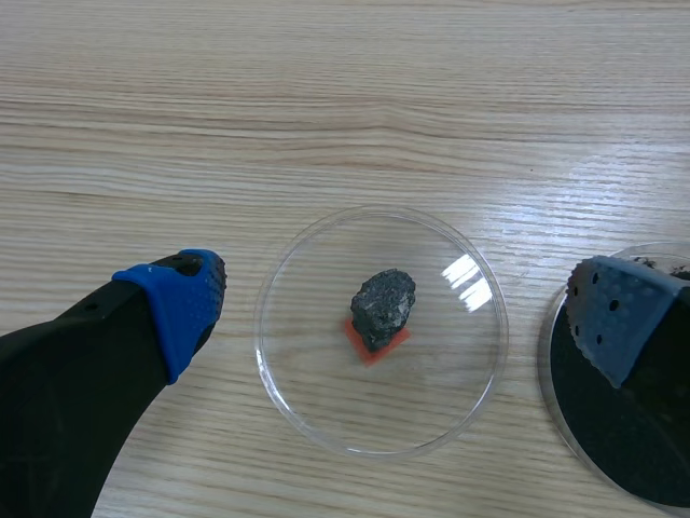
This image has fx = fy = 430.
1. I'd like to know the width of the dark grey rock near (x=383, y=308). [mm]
Somewhere near 29 mm.
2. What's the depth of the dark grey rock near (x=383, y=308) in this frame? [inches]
Roughly 5.9 in.
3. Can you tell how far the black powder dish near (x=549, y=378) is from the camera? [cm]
15.4 cm, roughly.
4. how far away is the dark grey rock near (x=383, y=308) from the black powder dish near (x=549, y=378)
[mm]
Just about 67 mm.
